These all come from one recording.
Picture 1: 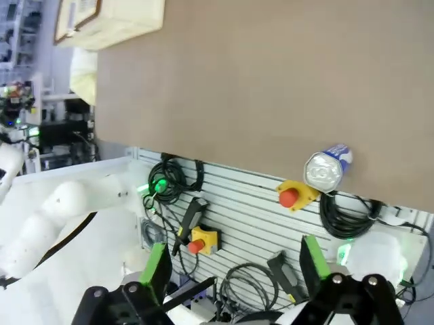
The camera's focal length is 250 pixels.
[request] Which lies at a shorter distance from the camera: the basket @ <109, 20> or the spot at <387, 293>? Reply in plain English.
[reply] It's the spot at <387, 293>.
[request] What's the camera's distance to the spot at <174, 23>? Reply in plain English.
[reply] About 547mm.
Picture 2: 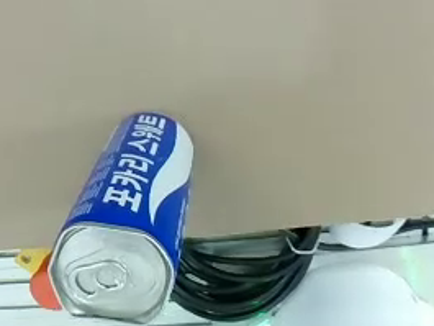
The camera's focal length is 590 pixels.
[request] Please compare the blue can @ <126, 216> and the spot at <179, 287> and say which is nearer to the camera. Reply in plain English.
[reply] The blue can @ <126, 216> is in front.
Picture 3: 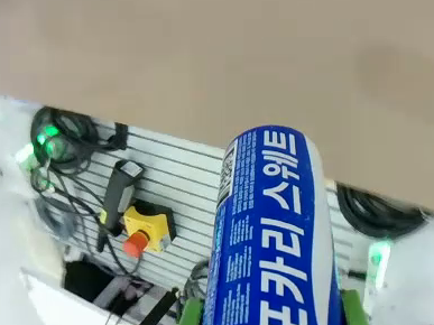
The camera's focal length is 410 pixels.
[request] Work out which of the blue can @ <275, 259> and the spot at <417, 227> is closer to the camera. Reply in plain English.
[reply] Going with the blue can @ <275, 259>.
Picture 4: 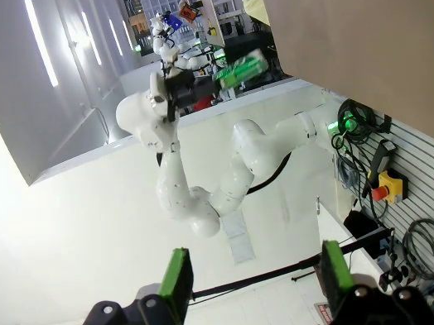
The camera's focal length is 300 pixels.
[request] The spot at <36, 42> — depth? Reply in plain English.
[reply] Approximately 2510mm.
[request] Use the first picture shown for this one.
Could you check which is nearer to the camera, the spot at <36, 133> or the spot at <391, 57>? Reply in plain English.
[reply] The spot at <391, 57> is the nearer one.
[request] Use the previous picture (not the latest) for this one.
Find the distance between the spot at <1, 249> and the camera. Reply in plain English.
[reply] The spot at <1, 249> sits about 1872mm away.
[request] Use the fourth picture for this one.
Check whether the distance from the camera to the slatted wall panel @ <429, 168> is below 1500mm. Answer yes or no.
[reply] yes
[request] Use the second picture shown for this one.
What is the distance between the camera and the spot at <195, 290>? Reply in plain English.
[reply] 470mm.
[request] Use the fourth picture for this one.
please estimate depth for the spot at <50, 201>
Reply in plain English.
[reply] Depth: 1982mm.
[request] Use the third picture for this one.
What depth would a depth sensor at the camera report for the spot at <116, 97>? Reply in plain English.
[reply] Roughly 480mm.
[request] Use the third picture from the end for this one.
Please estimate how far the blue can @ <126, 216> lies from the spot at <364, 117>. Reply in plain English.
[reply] Estimated: 158mm.
